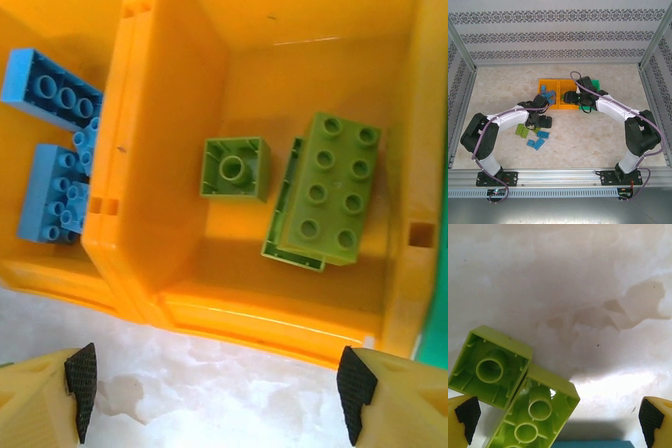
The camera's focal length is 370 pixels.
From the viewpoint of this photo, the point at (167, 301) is 17.4 cm away.
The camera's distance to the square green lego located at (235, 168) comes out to 19.7 cm.
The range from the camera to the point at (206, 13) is 19.2 cm.
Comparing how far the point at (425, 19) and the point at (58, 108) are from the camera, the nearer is the point at (425, 19).
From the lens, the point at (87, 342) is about 24.5 cm away.
